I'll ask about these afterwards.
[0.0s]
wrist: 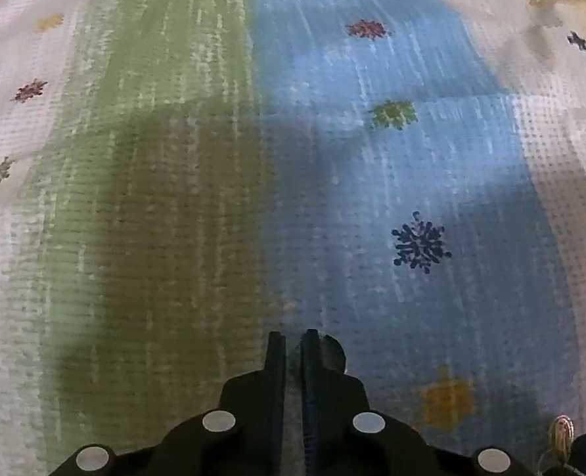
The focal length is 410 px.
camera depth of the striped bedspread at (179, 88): 17.3 centimeters
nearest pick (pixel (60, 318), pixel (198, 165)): Pixel (60, 318)
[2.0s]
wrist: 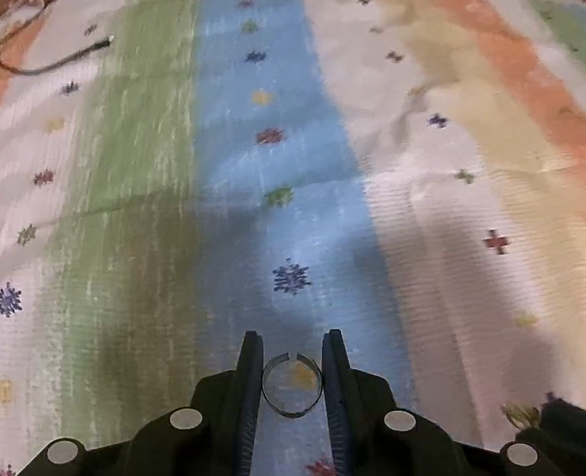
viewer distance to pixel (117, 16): 41.4 centimeters
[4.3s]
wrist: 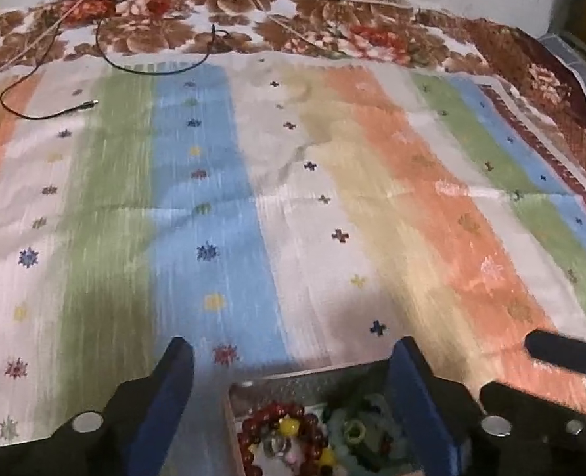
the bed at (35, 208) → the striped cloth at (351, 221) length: 36.7 centimeters
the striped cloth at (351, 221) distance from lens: 45.7 centimeters
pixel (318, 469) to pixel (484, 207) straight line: 42.5 centimeters
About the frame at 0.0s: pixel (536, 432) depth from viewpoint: 11.5 centimeters
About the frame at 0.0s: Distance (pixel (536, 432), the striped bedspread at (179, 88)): 20.7 centimeters
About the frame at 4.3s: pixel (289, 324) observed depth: 35.9 centimeters
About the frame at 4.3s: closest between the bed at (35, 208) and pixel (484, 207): The bed at (35, 208)
